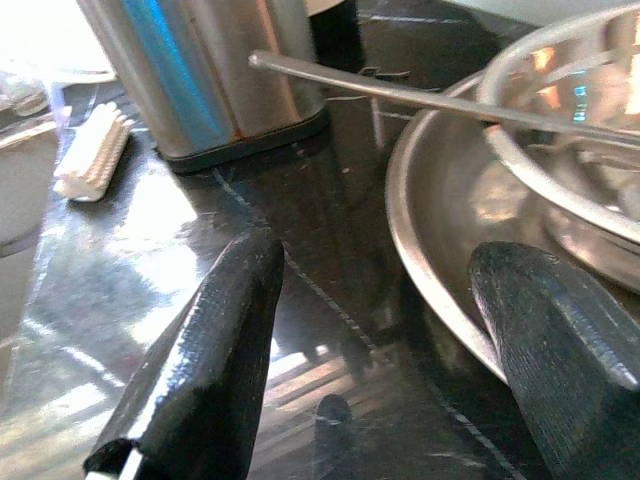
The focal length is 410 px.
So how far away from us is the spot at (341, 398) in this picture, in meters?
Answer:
0.128 metres
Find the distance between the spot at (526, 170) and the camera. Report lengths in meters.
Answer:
0.111 metres
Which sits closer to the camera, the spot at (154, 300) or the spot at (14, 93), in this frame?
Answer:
The spot at (154, 300)
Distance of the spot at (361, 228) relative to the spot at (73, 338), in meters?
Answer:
0.134 metres
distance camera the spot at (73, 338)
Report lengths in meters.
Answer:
0.170 metres
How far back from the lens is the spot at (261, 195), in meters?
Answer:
0.220 metres
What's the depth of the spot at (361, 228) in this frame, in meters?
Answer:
0.182 metres
